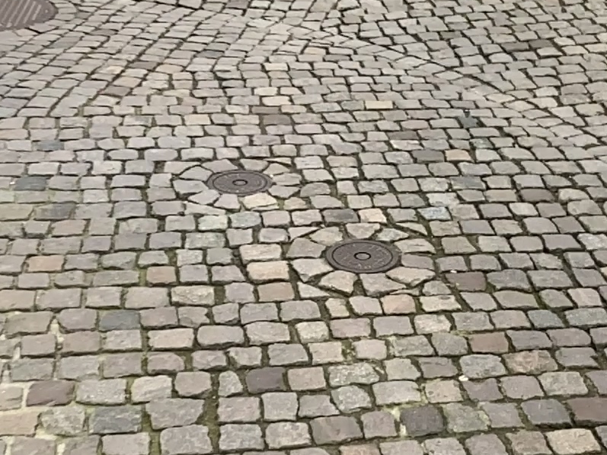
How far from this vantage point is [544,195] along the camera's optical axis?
3548 mm

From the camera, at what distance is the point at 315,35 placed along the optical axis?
4.97 meters

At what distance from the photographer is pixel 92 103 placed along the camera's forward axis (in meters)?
4.23

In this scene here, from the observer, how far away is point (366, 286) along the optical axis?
9.99 ft

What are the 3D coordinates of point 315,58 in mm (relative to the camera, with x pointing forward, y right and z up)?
(4693, 47, 646)

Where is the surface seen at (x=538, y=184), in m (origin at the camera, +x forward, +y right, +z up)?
(3.62, 0.70, 0.13)

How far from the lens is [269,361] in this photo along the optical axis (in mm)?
2722

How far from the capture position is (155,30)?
198 inches

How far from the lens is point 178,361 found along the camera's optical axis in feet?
8.93

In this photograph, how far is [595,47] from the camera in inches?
188

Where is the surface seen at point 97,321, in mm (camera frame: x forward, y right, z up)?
(2885, -481, -220)

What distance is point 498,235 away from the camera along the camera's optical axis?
130 inches
